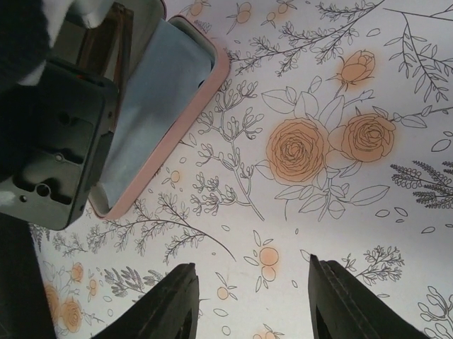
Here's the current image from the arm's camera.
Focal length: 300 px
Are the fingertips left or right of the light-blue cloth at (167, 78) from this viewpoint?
right
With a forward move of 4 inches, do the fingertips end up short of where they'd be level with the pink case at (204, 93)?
yep
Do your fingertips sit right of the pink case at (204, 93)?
yep
